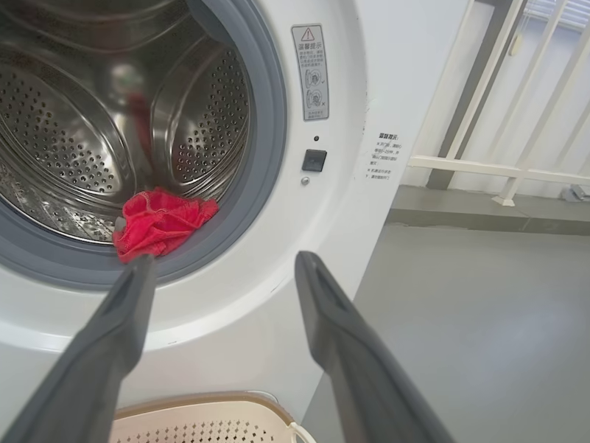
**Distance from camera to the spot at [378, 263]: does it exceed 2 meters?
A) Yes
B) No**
B)

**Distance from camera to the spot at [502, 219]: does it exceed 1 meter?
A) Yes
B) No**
A)

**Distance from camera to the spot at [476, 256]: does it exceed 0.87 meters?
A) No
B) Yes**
B)

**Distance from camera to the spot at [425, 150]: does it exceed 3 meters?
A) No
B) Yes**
A)

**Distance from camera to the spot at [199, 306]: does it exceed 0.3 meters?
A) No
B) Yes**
B)

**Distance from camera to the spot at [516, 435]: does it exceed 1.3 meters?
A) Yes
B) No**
B)

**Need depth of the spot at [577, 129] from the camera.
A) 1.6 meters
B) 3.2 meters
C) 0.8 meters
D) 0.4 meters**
A)

